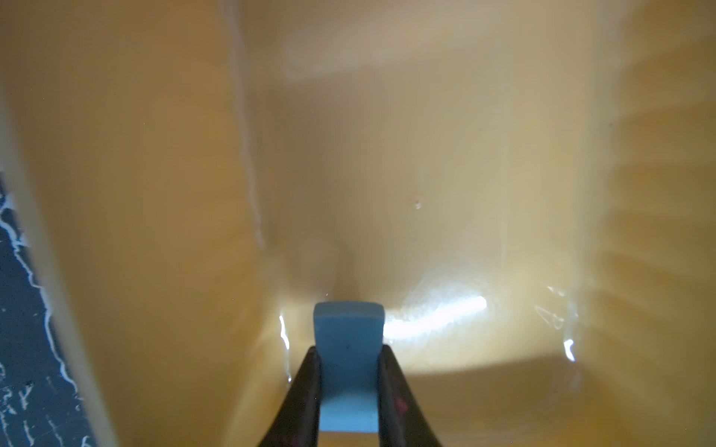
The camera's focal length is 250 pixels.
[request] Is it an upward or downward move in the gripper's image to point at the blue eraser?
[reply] Up
